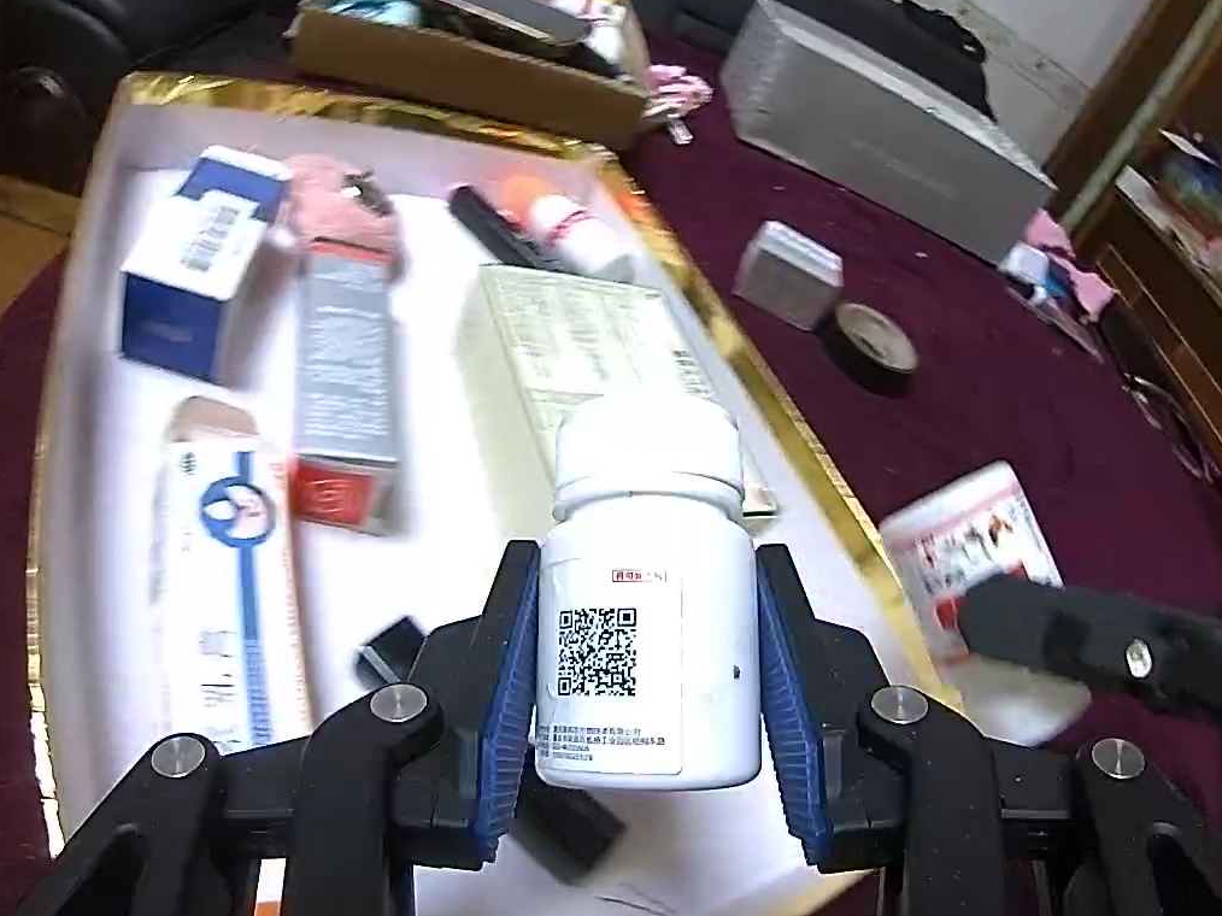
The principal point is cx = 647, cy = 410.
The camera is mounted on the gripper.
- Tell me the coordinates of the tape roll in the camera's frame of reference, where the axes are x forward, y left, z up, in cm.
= (42.0, -12.9, 3.9)
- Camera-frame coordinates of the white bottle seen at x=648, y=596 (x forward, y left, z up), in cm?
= (9.7, -0.1, -2.7)
